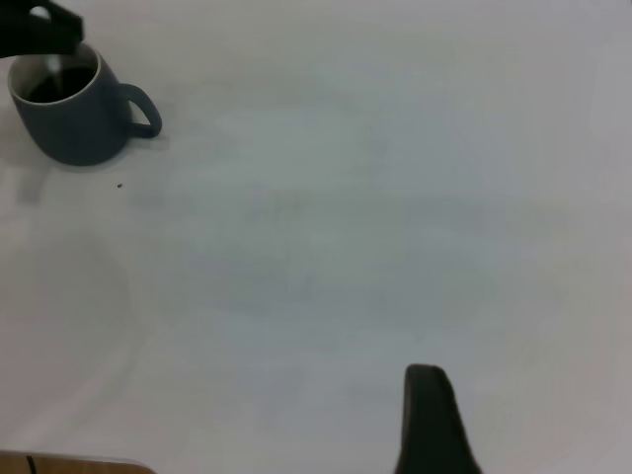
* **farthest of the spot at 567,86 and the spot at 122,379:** spot at 567,86
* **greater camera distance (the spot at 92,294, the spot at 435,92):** spot at 435,92
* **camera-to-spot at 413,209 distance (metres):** 0.553
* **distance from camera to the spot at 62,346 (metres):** 0.487
